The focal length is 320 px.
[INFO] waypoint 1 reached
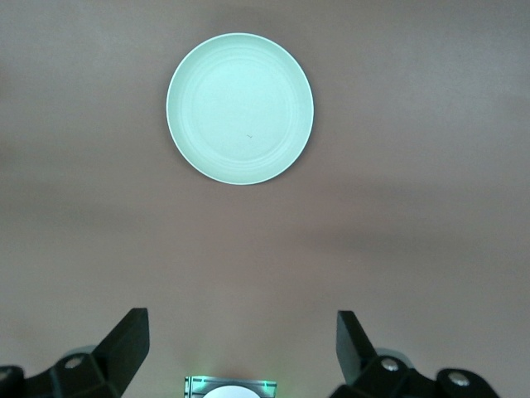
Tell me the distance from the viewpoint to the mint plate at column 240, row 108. 51.0 cm
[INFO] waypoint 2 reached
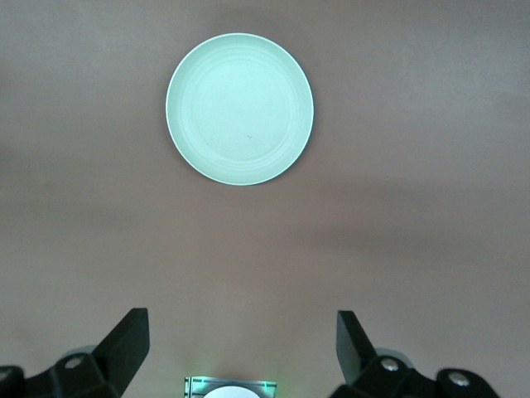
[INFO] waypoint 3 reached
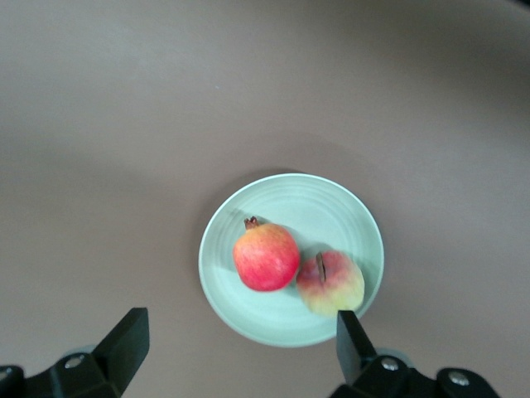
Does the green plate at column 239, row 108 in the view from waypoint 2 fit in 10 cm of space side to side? no
